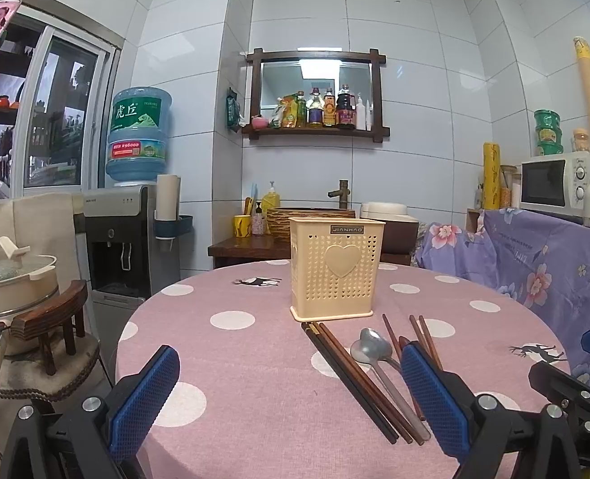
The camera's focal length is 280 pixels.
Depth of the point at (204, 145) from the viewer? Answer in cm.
Approximately 109.0 cm.
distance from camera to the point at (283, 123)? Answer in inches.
Somewhere near 53.3 in.
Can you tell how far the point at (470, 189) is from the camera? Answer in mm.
1368 mm, roughly.
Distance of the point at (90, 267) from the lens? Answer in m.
About 0.905 m.
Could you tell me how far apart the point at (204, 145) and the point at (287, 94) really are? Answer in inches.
About 25.1 in apart.
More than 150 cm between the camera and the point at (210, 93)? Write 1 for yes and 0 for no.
0
